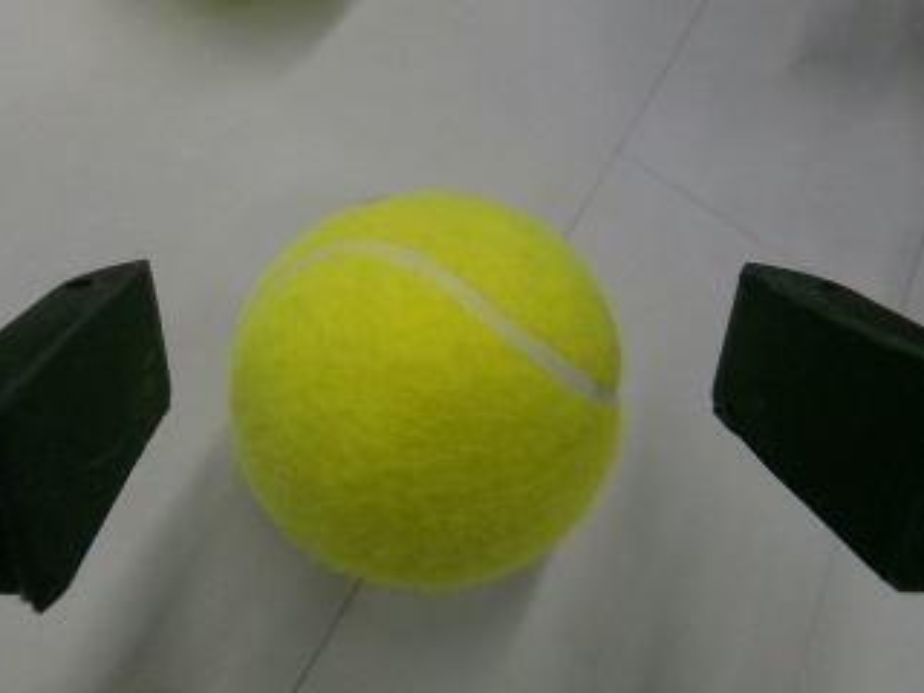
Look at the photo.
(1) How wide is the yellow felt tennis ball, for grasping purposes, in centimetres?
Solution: 5.5 cm
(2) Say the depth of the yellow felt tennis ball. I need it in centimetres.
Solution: 7.8 cm
